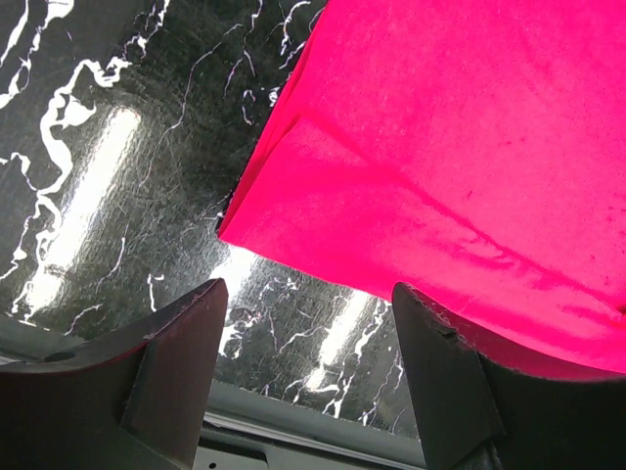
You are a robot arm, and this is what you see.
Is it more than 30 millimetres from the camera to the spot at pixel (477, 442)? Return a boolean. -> true
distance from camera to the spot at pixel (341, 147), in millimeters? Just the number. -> 288
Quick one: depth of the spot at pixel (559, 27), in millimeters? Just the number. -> 325
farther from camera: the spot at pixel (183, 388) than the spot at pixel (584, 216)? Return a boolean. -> false
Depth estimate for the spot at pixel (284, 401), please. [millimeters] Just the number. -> 336
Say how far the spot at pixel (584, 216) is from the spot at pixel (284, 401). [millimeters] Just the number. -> 352
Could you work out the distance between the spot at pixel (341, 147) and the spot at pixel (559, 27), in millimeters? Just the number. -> 225
